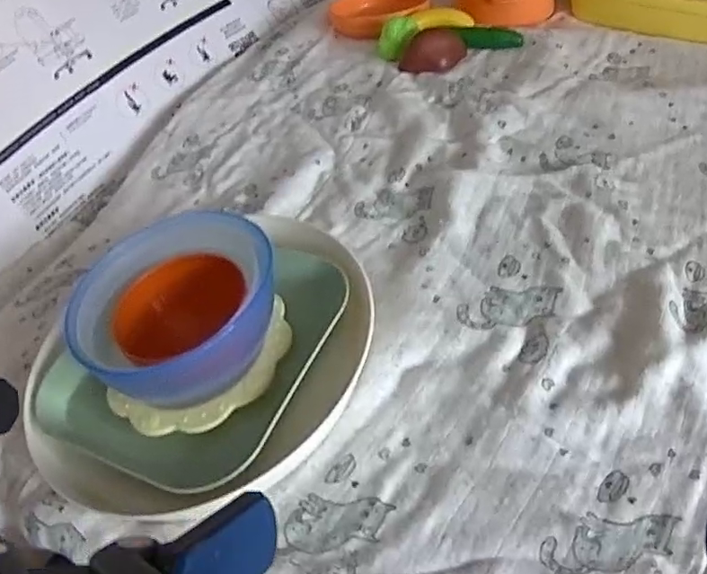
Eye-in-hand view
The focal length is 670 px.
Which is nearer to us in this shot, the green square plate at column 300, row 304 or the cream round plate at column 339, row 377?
the cream round plate
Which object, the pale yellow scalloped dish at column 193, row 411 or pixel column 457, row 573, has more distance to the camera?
the pale yellow scalloped dish at column 193, row 411
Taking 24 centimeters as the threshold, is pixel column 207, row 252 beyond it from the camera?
yes
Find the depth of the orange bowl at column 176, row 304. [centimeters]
31.4 centimeters
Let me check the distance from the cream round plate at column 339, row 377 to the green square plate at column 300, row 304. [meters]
0.061 meters
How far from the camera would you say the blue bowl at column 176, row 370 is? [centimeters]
26.8 centimeters
